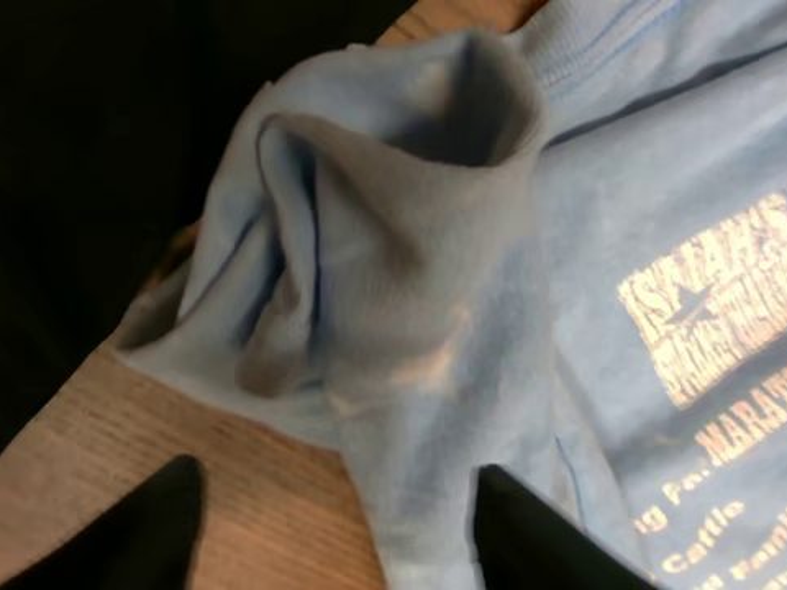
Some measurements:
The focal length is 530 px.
How far across, left or right, is the T-shirt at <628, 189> from the jaws?
Answer: 3 inches to the right
From the wrist camera view, how far is the black garment at <23, 117> from the fingertips?
Answer: 4 inches
Should the gripper go up or down in the onboard camera view so it's aimed squarely at the T-shirt?
Answer: Up
How far does the arm still need to advance before the fingertips are even with the T-shirt?
Answer: 3 inches
